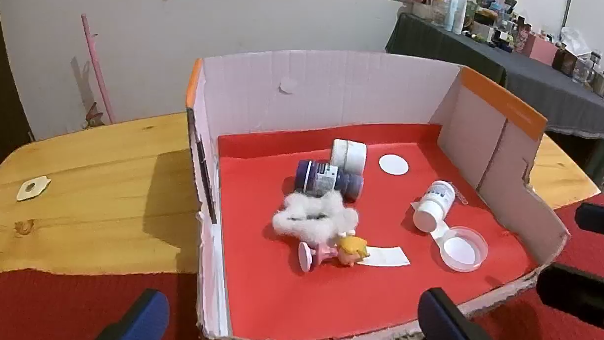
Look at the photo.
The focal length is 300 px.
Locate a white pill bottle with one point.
(433, 202)
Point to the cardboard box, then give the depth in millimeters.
(327, 98), 284 millimetres
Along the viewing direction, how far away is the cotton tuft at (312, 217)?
Depth: 235 millimetres.
